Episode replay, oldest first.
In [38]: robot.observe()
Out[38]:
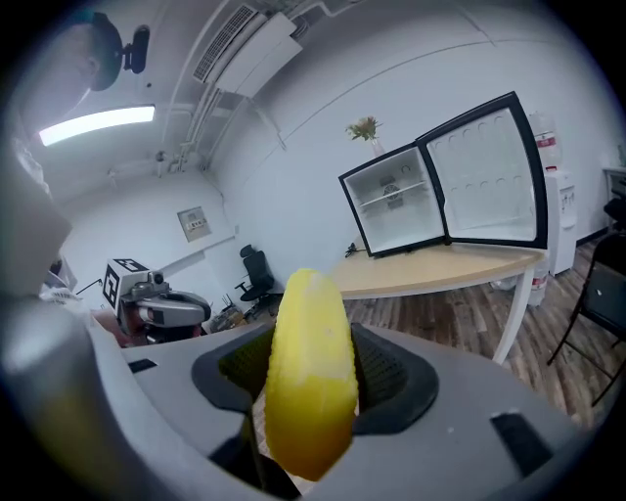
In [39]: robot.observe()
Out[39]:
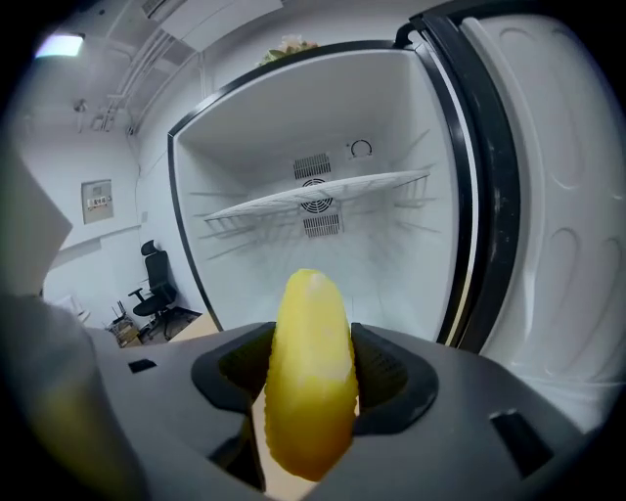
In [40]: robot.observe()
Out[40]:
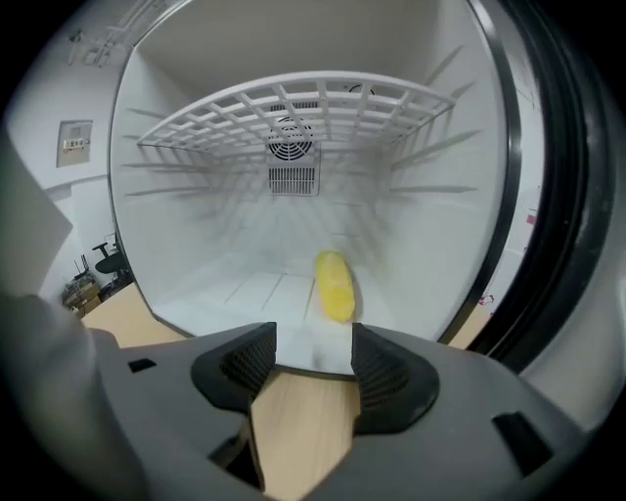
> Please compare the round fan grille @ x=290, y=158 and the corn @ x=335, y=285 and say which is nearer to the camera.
The corn
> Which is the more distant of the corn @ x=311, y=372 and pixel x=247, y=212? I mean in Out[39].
Pixel x=247, y=212
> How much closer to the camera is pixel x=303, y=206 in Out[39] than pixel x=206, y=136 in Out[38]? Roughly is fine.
1.3 m
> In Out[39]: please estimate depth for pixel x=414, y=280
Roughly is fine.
0.2 m
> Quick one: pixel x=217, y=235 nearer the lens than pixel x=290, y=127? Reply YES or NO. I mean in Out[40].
NO
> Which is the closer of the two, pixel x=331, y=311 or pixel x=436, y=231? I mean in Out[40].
Pixel x=436, y=231
